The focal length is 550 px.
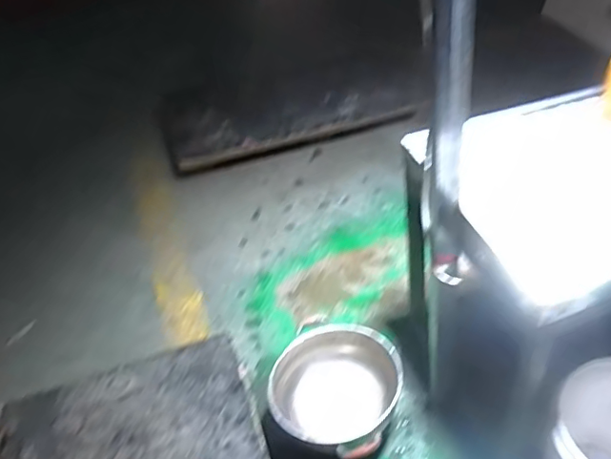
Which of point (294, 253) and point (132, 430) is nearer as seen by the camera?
point (132, 430)

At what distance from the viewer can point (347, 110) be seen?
2.44 m

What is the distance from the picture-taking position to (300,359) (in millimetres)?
1489

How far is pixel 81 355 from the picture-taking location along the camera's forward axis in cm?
180.8

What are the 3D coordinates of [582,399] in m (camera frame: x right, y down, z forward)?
(0.683, 0.418, 1.224)

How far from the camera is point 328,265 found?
1941mm

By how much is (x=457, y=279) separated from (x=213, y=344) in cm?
78.8

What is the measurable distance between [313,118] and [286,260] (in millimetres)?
732

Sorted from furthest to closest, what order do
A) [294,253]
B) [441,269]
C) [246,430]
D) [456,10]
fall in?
[294,253], [246,430], [441,269], [456,10]

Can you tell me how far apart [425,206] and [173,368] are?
0.89m

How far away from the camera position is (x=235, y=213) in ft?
7.19

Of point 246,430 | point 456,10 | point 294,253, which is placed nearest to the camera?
point 456,10

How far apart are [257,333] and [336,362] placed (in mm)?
376

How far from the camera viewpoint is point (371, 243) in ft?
6.46

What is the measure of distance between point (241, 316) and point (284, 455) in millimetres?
549

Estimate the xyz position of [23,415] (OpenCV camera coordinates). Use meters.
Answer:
(-0.680, 0.469, 1.510)

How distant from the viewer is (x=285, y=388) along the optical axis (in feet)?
4.85

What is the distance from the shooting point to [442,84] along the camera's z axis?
863mm

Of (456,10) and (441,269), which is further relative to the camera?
(441,269)

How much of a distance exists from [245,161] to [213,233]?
1.335ft

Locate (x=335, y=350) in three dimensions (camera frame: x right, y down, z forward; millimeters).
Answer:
(89, 328, 1476)

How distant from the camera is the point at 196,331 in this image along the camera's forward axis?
1.82m
